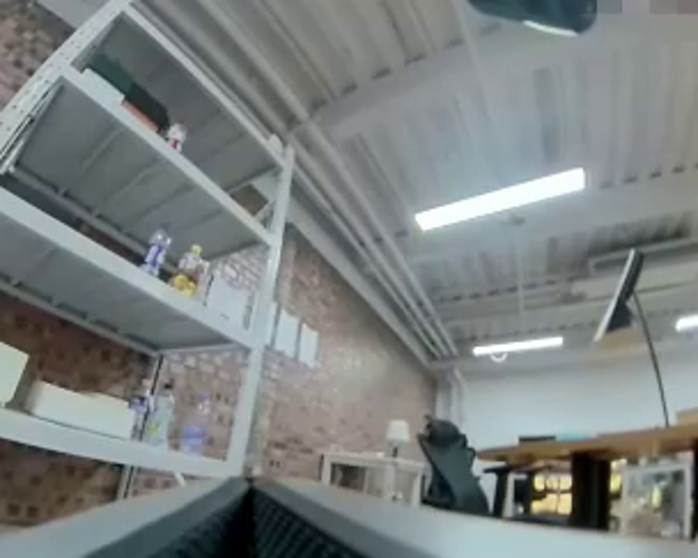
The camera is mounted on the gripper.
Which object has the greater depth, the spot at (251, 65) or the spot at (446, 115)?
spot at (446, 115)
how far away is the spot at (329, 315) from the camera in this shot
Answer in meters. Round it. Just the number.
3.0
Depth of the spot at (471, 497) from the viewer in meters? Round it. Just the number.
1.7
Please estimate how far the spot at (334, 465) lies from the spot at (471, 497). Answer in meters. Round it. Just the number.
1.1
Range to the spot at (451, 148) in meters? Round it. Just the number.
2.9
